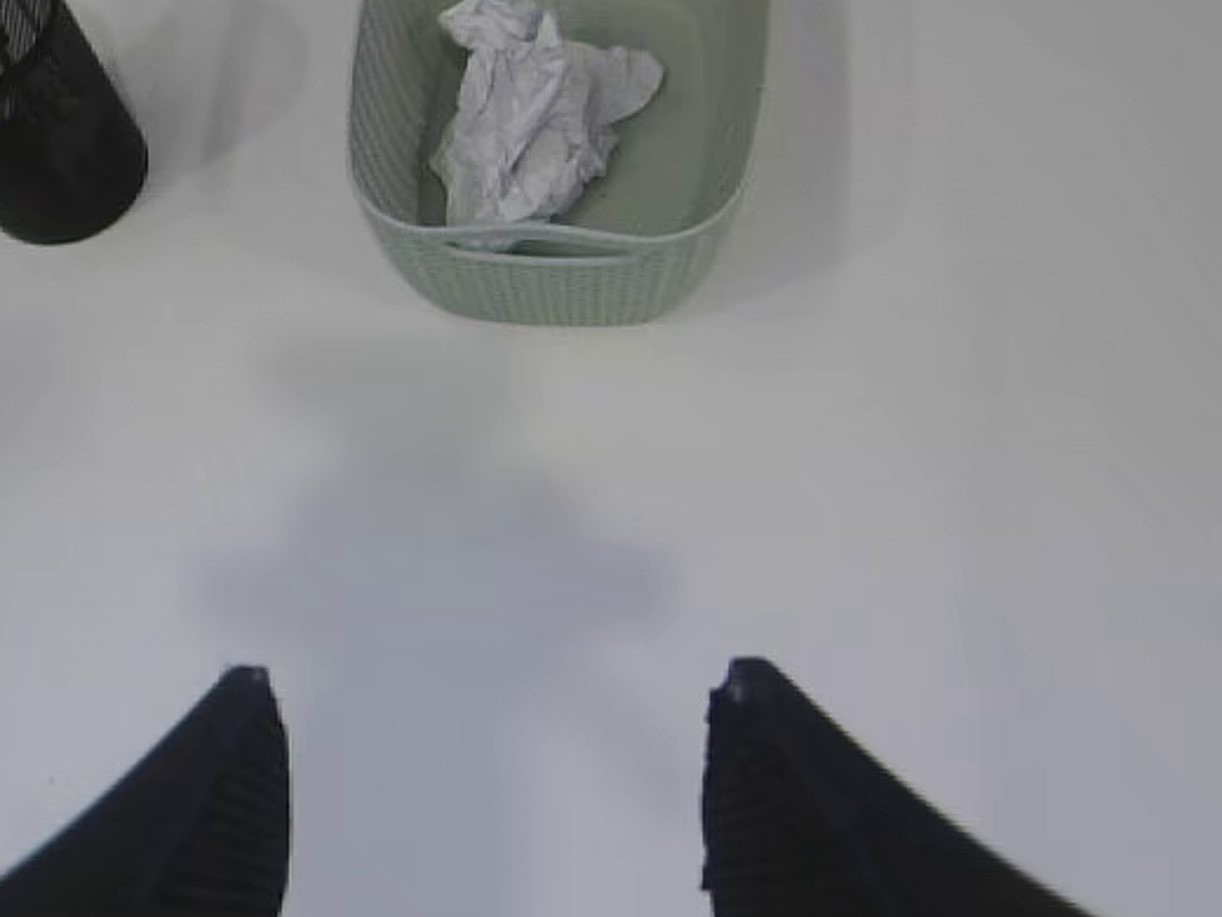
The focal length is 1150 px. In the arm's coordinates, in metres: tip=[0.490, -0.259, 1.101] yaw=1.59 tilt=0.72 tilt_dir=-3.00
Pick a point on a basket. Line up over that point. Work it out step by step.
Basket: at (553, 243)
Where the gripper would land: (567, 761)
Offset right in the image ≈ 0.002 m
Offset up in the image ≈ 0.191 m
Image right, in the arm's axes = (cos(yaw), sin(yaw)) = (cos(1.59), sin(1.59)) = (-0.019, 1.000)
Image up, in the arm's axes = (-sin(yaw), cos(yaw)) = (-1.000, -0.019)
Move = offset right × image right + offset up × image up = 0.002 × (-0.019, 1.000) + 0.191 × (-1.000, -0.019) = (-0.191, -0.002) m
New position = tip + move = (0.490, -0.259) + (-0.191, -0.002) = (0.299, -0.261) m
Distance to move = √((-0.191)² + (-0.002)²) = 0.191 m
Lined up already (within 0.02 m)? 0.191 ≥ 0.02, so no
